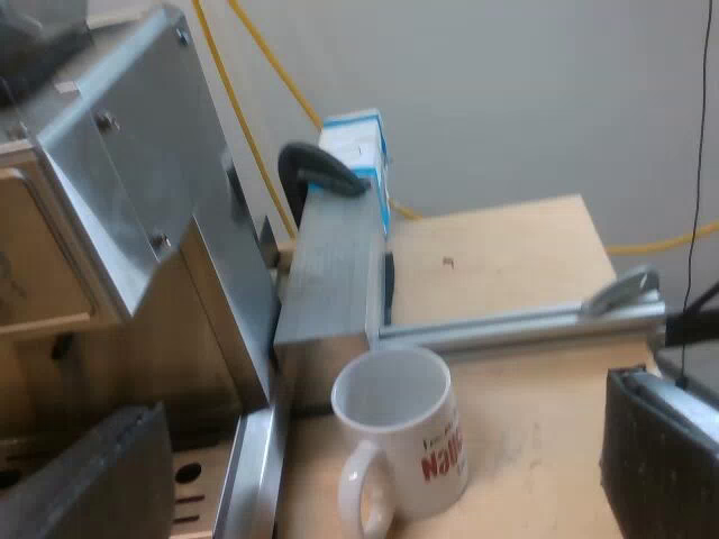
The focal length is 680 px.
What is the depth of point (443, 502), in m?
0.47
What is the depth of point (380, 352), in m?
0.48
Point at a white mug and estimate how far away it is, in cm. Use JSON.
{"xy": [393, 395], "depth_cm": 49.5}
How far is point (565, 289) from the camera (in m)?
0.65
